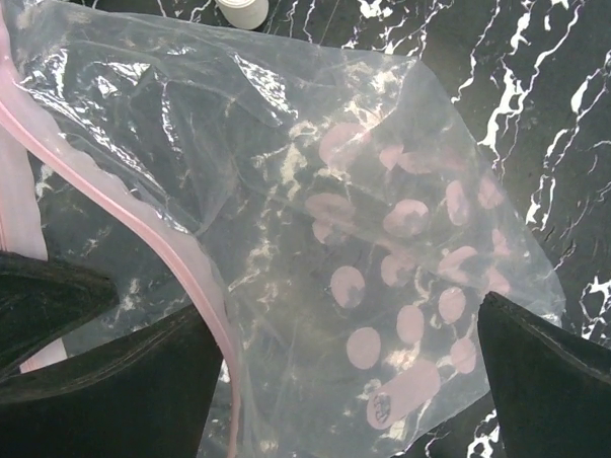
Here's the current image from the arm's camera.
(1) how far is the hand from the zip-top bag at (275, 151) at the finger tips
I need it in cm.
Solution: 21.5 centimeters
